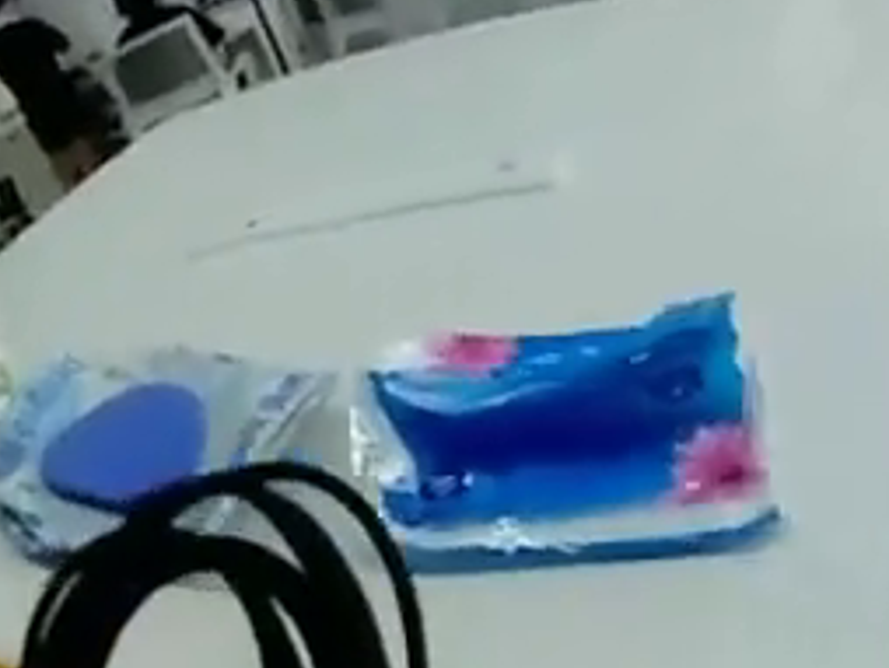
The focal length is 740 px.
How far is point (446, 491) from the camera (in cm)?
25.0
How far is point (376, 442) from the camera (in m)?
0.251
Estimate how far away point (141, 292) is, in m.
0.529
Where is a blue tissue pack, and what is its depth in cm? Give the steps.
Pixel: (547, 445)
Edges: (358, 474), (753, 417)
Span in the image = sqrt((753 - 358)**2 + (474 - 417)**2) = 399 px
Physical span ~ 13.4 cm
Depth = focal length * physical span / span in the image = 740 * 13.4 / 399 = 24.9 cm
